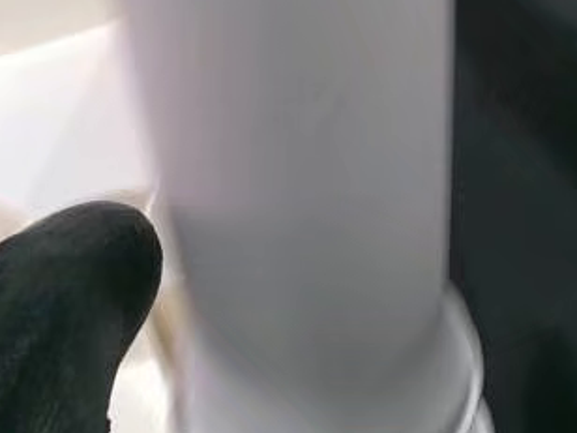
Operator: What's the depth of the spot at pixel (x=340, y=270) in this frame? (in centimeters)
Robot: 8.7
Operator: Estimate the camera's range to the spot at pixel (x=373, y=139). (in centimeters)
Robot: 7.8
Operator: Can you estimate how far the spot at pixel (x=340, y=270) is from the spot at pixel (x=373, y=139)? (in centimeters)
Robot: 1.7
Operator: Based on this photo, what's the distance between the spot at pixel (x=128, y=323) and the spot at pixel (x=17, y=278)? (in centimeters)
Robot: 1.6
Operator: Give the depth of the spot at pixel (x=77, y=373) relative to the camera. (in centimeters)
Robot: 7.5
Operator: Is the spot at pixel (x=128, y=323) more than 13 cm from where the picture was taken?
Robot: no
